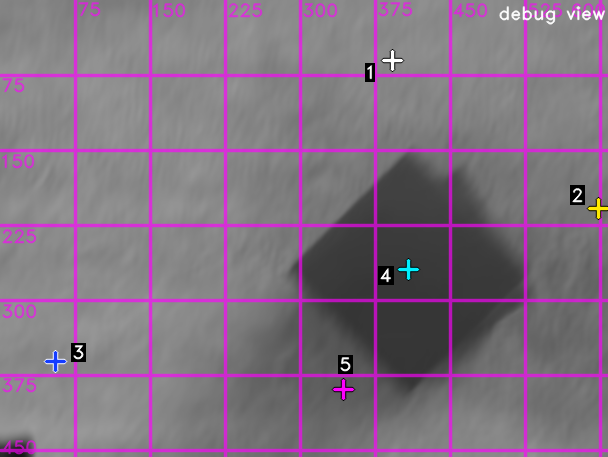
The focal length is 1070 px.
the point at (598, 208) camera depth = 0.310 meters.
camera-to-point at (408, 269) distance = 0.239 meters.
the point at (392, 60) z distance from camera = 0.312 meters.
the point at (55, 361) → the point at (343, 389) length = 0.083 meters.
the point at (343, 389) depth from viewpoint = 0.307 meters.
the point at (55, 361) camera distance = 0.308 meters.
